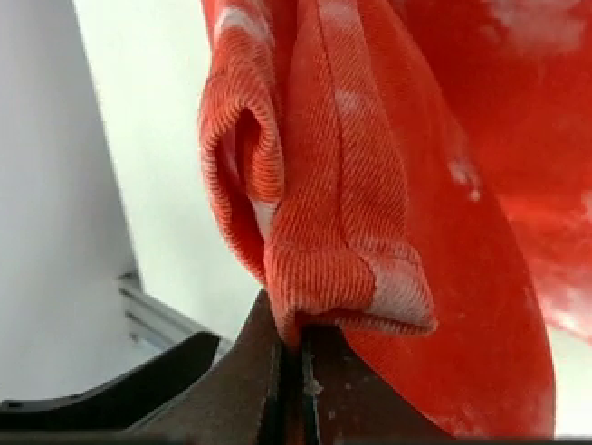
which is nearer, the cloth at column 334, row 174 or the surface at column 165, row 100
Pretty sure it's the cloth at column 334, row 174.

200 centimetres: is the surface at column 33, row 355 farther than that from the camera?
no

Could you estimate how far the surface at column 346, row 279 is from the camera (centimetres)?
Roughly 12.1 centimetres.

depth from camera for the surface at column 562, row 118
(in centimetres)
Looks like 29.1 centimetres.

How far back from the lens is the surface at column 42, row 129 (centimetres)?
Close to 70.1 centimetres.

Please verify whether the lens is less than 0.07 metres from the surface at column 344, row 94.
no

